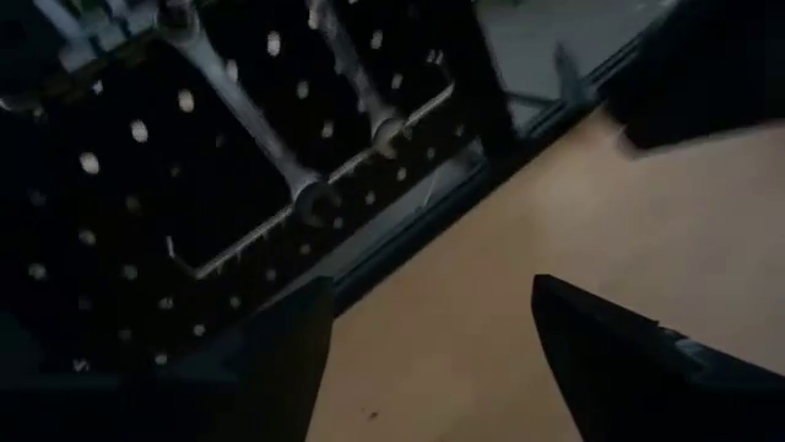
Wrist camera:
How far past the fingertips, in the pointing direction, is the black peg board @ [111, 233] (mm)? 128 millimeters
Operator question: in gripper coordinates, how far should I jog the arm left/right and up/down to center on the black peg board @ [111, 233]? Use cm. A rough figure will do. 19 centimeters to the left, 3 centimeters down
